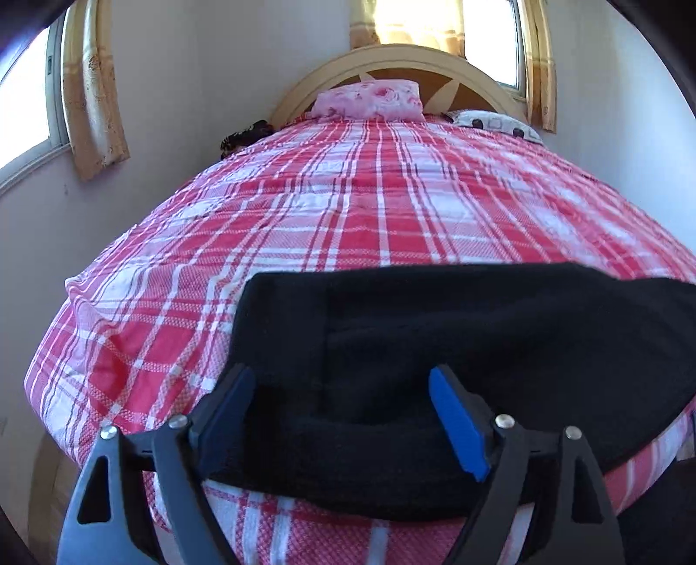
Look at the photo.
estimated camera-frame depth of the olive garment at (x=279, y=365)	not visible
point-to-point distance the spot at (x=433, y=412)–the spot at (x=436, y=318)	5.0 cm
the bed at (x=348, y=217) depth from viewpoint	26.0 cm
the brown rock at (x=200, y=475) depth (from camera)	not in the image
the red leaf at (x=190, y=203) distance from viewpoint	not in frame
